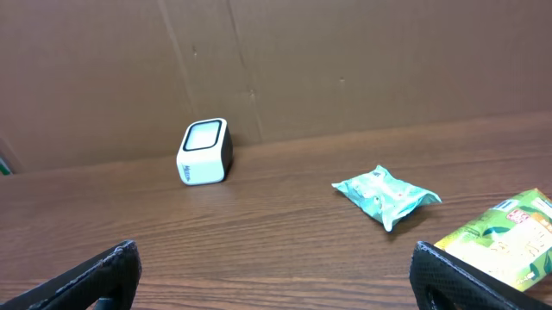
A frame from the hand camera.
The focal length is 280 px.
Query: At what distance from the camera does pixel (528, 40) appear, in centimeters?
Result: Approximately 48.4 cm
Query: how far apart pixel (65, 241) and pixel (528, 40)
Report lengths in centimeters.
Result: Approximately 86.2 cm
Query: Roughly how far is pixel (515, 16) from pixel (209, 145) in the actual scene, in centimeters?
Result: Approximately 57.8 cm
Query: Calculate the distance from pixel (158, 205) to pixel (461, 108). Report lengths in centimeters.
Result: Approximately 61.4 cm
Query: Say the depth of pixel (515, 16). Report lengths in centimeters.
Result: Approximately 47.1 cm
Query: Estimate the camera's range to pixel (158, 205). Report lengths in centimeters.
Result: Approximately 50.4 cm
